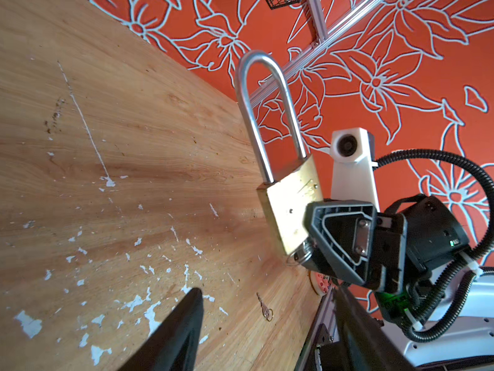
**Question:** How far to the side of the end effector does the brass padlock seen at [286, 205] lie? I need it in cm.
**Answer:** right: 1.4cm

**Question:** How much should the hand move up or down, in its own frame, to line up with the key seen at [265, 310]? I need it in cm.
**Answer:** down: 28.1cm

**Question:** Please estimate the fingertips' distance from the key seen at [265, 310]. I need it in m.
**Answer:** 0.331m

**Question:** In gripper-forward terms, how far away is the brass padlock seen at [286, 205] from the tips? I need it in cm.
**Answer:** 4.8cm

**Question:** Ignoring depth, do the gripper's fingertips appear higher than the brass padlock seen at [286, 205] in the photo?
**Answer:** no

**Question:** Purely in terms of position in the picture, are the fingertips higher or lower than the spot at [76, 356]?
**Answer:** higher

